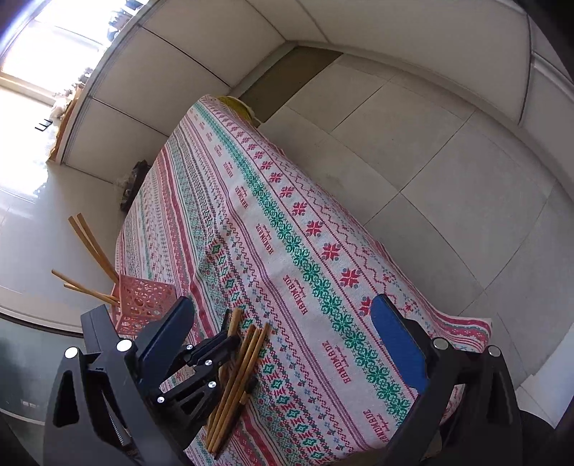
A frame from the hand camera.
Compared with the spot at (x=136, y=150), is the spot at (x=305, y=330) closer to the camera?
(1) No
(2) Yes
2
Compared with the spot at (x=126, y=160), is the spot at (x=299, y=377) closer to the camera?
(1) Yes
(2) No
1
Compared with the spot at (x=292, y=66), is the spot at (x=367, y=322) closer to the camera?
(1) Yes
(2) No
1
i need the depth for the spot at (x=269, y=184)
(1) 10in
(2) 2in
(3) 3in
(4) 5in
1
How far is the spot at (x=305, y=330) to the spot at (x=367, y=322)?
(1) 10in
(2) 2in
(3) 1in
(4) 5in
2
